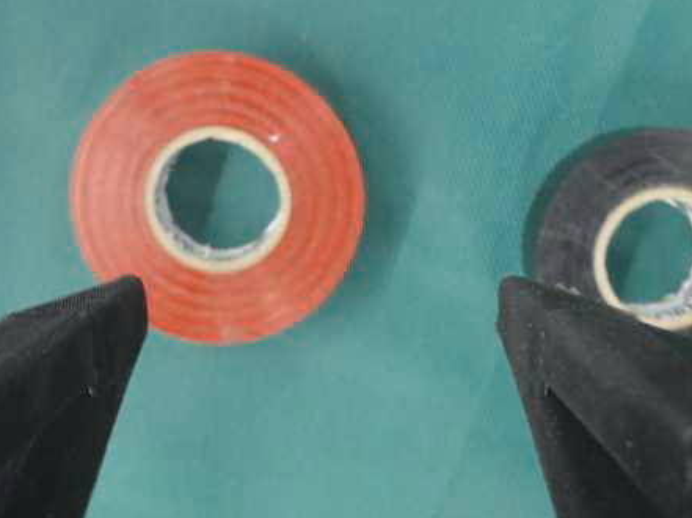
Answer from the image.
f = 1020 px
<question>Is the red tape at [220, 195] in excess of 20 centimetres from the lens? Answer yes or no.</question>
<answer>Yes.</answer>
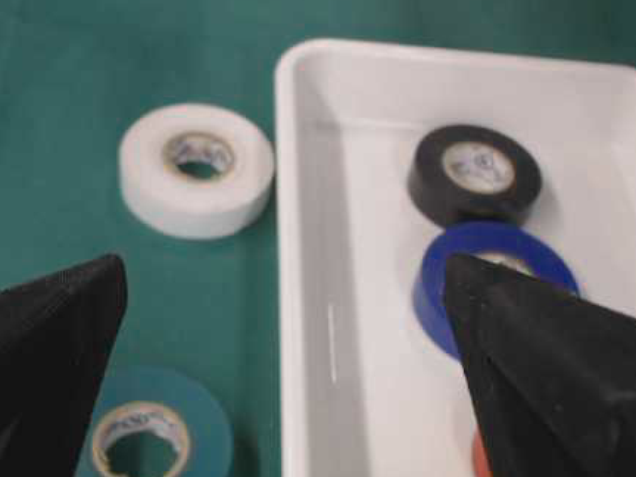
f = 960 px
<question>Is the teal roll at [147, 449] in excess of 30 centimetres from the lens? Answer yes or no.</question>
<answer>Yes.</answer>
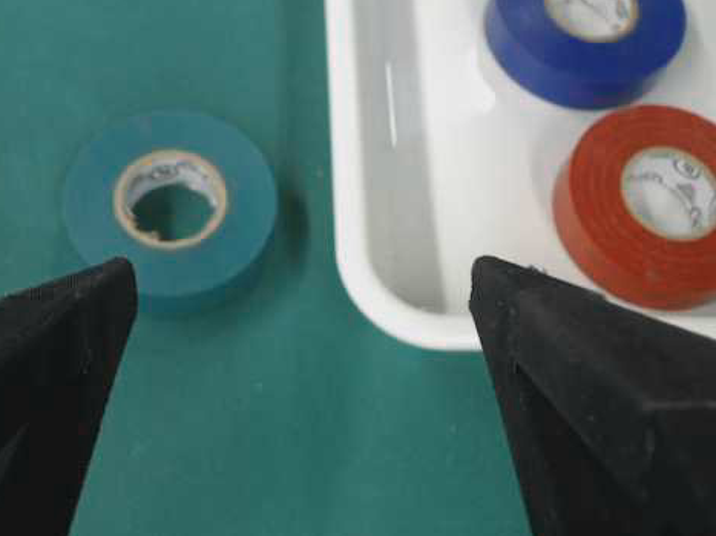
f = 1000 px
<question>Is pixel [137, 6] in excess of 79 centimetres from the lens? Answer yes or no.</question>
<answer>No.</answer>
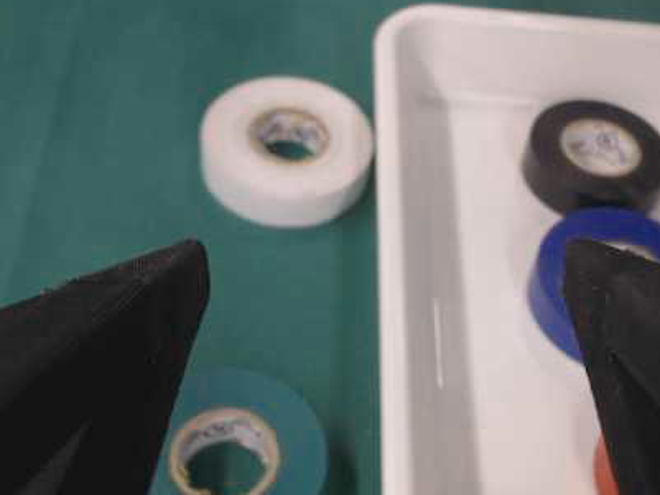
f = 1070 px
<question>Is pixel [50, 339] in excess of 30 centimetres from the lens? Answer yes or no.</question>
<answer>No.</answer>
